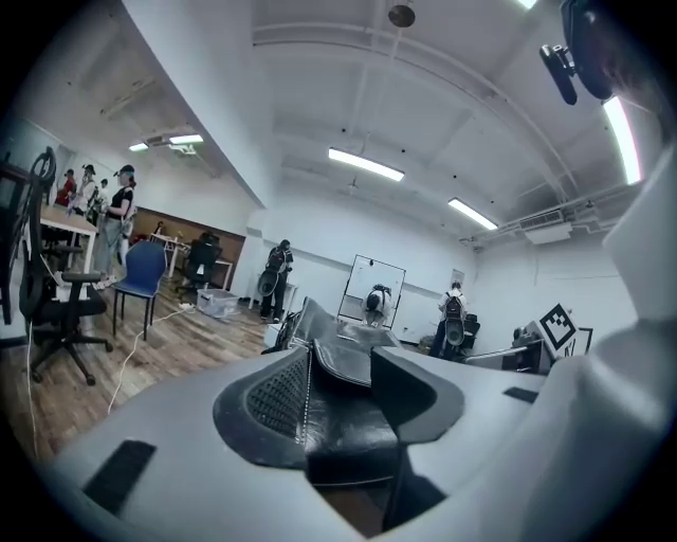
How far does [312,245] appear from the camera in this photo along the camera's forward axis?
351.0cm

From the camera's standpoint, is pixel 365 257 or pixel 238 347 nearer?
pixel 238 347

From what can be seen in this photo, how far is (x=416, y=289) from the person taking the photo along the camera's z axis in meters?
3.696

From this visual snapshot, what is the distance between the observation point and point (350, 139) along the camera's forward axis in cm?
236.4

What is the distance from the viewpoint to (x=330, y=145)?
258.4cm

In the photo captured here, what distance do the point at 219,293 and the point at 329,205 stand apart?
2926 mm

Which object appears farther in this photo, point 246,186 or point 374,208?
point 374,208

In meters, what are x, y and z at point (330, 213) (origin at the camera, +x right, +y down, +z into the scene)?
(-0.229, -1.294, 3.587)

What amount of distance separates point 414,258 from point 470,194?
1.911 m

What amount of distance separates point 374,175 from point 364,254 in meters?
1.739

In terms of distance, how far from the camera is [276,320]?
2.658 m

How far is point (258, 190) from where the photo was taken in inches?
108.10

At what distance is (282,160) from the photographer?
10.327 feet

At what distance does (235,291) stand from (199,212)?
2455 mm

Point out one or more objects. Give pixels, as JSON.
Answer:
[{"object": "backpack", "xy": [339, 361]}]

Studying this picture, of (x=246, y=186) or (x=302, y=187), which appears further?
(x=302, y=187)

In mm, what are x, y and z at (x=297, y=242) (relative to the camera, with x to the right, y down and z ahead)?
(-956, -583, 3485)

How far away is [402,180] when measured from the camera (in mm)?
2920
